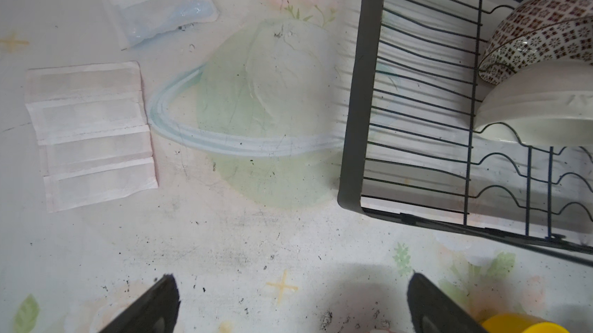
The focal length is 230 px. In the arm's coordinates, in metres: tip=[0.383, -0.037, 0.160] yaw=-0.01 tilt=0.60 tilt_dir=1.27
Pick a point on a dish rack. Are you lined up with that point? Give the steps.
Dish rack: pixel (524, 178)
Where the gripper would land if lowered straight down: (263, 225)
Error right in the picture ≈ 0.344 m
Error up in the picture ≈ 0.044 m
Picture right, in the arm's axes = (cos(yaw), sin(yaw)) = (cos(-0.01), sin(-0.01)) = (1.000, -0.010)
Picture up, in the arm's axes = (-sin(yaw), cos(yaw)) = (0.010, 1.000)
Move = error right * picture right + error up * picture up = 0.344 * (1.000, -0.010) + 0.044 * (0.010, 1.000) = (0.344, 0.041) m
Target = tip + move = (0.383, -0.037) + (0.344, 0.041) = (0.727, 0.004) m
Distance to move = sqrt(0.344^2 + 0.041^2) = 0.346 m
Lined up (within 0.02 m)? 0.346 >= 0.02, so no
